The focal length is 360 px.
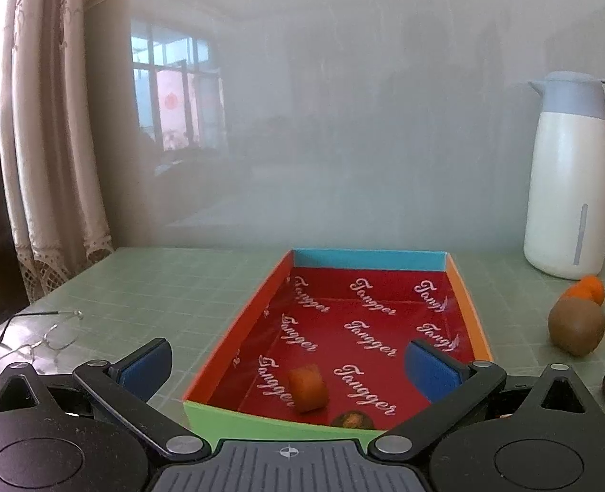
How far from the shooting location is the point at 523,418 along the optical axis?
62 mm

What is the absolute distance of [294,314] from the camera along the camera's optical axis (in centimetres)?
36.3

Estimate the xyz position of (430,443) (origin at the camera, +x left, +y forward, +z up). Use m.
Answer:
(-0.026, 0.060, -0.039)

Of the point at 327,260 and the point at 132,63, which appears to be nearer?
the point at 327,260

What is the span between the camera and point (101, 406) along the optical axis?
0.07 m

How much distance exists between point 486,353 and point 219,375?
16.8 cm

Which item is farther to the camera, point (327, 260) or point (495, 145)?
point (495, 145)

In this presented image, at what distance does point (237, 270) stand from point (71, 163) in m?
0.41

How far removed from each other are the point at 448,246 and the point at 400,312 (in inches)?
9.07

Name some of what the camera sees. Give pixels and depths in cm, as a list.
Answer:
- dark fruit (353, 419): 19.0 cm
- box (237, 337): 24.5 cm

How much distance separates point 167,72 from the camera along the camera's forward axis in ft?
1.81

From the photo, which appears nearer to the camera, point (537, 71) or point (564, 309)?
point (564, 309)

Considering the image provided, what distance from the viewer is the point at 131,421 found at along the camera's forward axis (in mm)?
64

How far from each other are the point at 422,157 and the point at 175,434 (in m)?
0.52

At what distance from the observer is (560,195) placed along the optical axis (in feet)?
1.18

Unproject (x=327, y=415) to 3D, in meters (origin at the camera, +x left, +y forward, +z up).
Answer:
(-0.018, 0.227, -0.117)

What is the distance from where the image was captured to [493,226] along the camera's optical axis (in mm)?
505

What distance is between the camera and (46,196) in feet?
1.79
